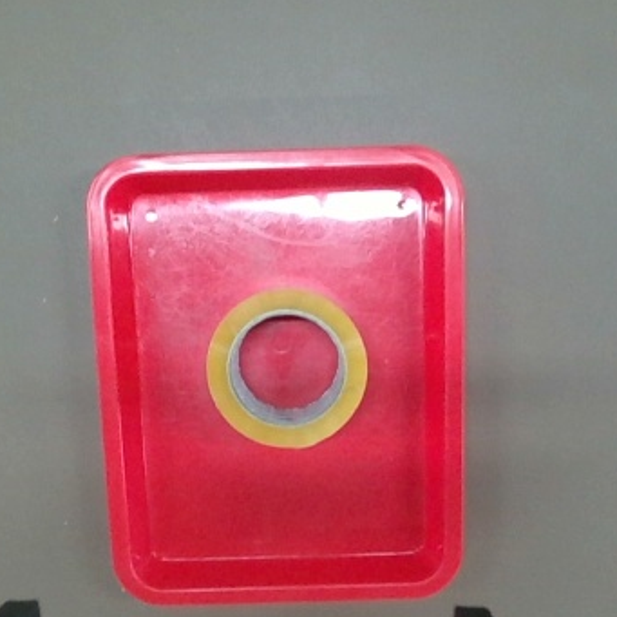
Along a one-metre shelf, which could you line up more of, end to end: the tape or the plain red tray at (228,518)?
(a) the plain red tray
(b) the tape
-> (b) the tape
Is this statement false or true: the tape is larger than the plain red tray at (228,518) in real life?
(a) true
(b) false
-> (b) false
